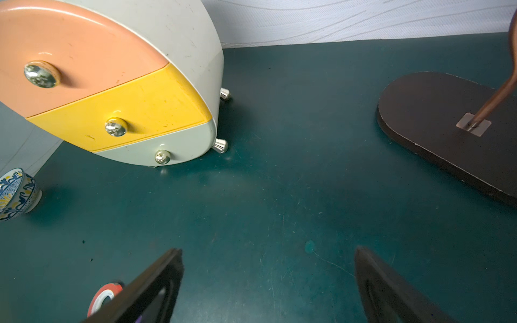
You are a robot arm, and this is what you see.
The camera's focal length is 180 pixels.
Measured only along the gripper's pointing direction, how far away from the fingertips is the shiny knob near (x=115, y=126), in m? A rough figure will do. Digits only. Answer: 0.14
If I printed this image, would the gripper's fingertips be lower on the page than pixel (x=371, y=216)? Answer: yes
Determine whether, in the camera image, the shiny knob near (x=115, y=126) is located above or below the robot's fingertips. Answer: above
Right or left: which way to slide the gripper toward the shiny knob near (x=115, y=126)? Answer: left
